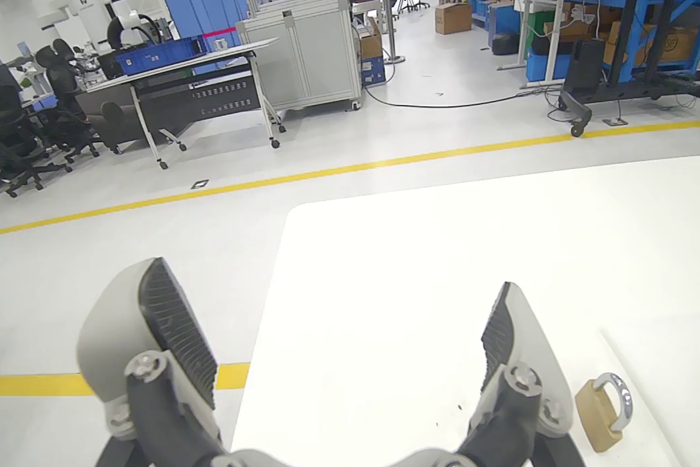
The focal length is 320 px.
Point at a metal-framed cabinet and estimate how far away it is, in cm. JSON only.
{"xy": [307, 51], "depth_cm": 279.3}
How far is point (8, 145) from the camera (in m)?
3.19
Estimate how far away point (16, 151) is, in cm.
321.7
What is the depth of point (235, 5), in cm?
479.8
